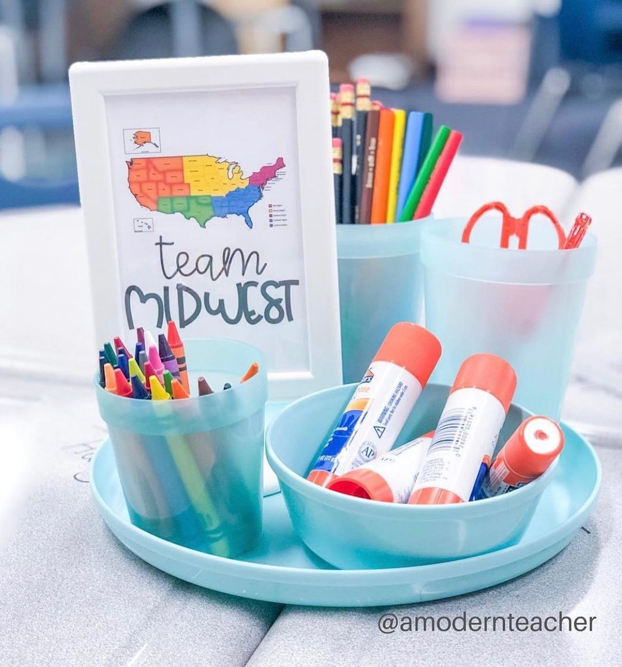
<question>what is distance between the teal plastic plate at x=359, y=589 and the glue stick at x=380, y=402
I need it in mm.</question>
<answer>106</answer>
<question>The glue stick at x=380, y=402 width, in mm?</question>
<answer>30</answer>
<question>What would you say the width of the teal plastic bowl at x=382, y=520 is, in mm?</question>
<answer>124</answer>
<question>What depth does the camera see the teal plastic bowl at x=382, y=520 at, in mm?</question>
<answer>559</answer>
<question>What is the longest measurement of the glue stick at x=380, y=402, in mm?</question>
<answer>96</answer>
